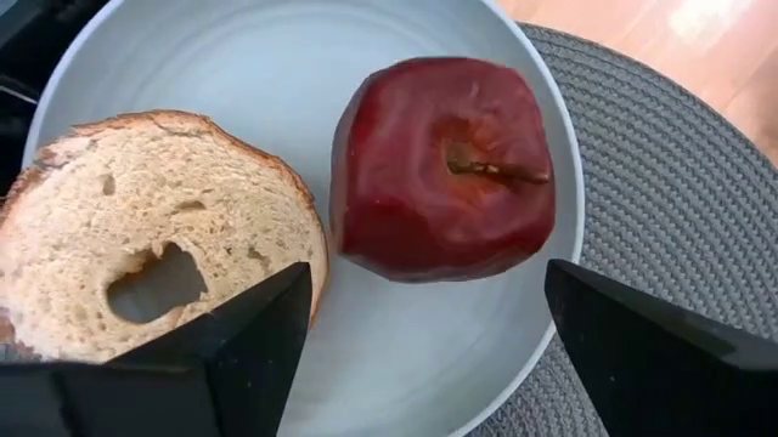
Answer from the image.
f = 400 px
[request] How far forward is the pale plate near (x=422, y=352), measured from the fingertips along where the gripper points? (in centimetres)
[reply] About 3 cm
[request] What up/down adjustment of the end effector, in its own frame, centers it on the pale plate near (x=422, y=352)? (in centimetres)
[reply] Down 5 cm
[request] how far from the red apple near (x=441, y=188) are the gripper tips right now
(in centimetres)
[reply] About 3 cm
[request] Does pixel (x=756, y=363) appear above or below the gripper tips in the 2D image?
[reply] Below
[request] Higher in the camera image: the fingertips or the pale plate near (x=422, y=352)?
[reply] The fingertips
